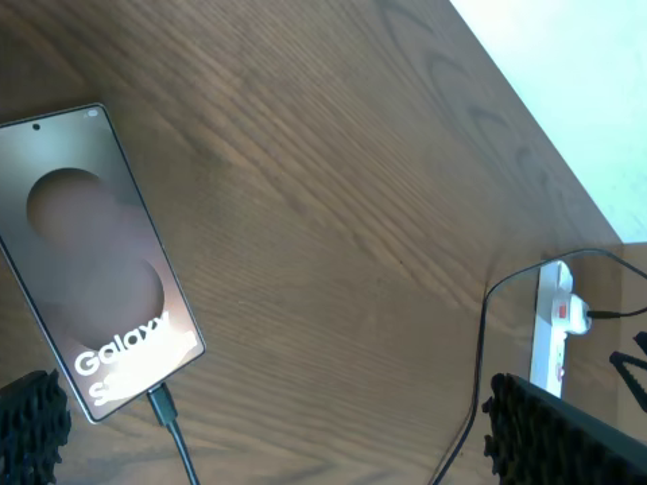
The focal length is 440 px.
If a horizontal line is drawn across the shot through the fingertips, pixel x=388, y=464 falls below it.
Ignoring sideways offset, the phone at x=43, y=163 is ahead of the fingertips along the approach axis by 14.9cm.
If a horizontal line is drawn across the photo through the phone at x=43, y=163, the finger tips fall below it.
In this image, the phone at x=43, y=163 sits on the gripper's left.
